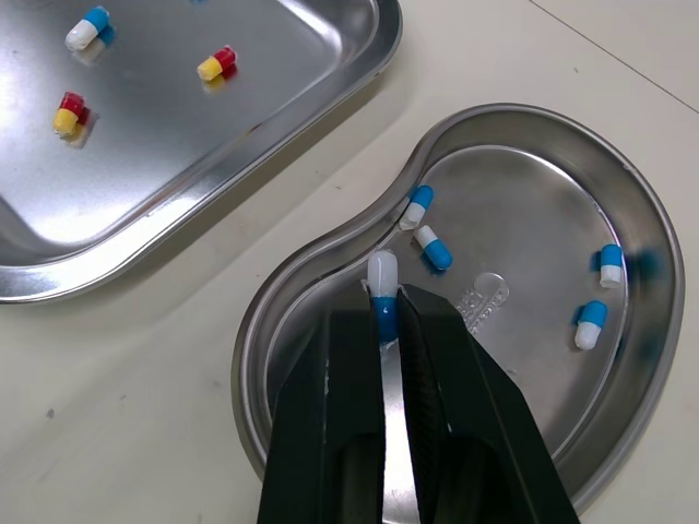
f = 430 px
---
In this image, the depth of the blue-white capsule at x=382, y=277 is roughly four inches.
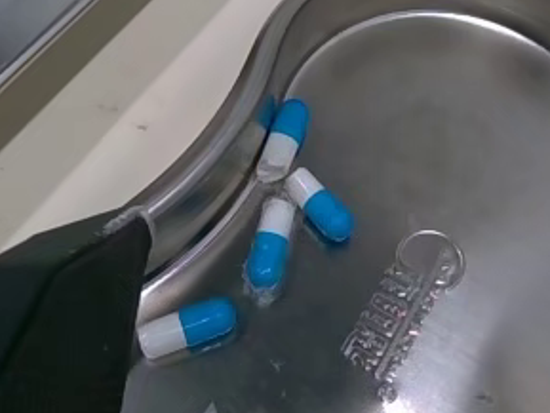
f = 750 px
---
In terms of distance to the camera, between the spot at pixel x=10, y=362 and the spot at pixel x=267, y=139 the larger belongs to the spot at pixel x=267, y=139.
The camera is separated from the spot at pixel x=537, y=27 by seven inches.
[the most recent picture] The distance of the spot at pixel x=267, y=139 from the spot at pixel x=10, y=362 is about four inches.
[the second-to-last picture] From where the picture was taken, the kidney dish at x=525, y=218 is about seven inches away.
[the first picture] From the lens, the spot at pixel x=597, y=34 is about ten inches away.
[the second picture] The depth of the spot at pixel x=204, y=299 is six inches.
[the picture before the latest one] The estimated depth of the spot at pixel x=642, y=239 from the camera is seven inches.
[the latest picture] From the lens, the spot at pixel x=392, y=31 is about seven inches away.
